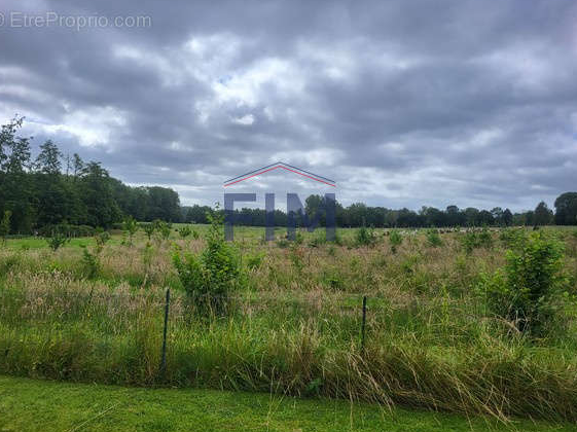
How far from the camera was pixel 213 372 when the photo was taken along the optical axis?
368 centimetres

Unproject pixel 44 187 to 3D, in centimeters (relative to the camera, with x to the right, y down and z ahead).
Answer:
(-3377, -388, 4595)

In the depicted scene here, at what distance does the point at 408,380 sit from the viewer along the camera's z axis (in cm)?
348

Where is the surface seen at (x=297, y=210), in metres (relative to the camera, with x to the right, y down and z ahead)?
(0.59, -0.35, 21.99)

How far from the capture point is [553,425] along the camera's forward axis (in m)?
3.19

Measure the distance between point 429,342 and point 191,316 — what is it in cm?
311

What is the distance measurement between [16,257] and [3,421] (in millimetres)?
9495

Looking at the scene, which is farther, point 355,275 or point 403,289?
point 355,275

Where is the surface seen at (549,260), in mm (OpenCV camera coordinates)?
(3527, 609, 4642)

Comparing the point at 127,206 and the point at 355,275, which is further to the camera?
the point at 127,206

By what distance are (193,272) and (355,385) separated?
10.5 ft

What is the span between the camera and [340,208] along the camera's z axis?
41.5 m

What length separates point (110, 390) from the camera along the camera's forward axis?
11.4 ft

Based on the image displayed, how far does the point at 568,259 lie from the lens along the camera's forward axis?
10.8 meters

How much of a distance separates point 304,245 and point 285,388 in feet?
40.1

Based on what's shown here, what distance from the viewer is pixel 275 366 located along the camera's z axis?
3.62 meters

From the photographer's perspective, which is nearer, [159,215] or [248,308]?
[248,308]

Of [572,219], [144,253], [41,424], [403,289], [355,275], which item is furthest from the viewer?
[572,219]

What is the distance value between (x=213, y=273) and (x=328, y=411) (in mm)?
3077

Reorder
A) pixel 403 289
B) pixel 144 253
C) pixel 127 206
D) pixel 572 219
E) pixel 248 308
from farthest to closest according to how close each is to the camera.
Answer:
1. pixel 127 206
2. pixel 572 219
3. pixel 144 253
4. pixel 403 289
5. pixel 248 308

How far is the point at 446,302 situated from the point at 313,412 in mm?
2467

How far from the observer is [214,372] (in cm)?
368

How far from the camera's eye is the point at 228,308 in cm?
510
